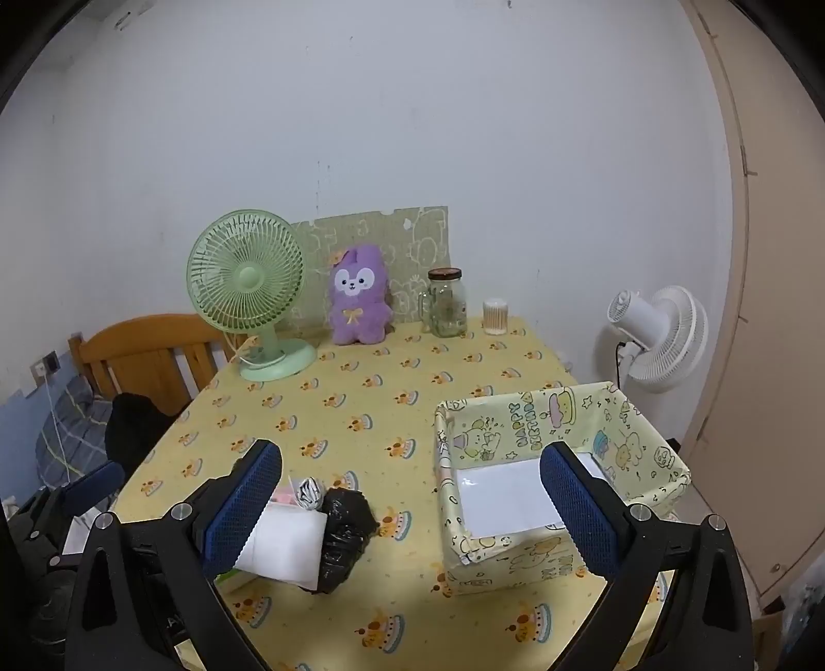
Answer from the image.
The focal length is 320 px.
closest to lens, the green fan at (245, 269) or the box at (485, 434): The box
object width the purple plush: 4.9 inches
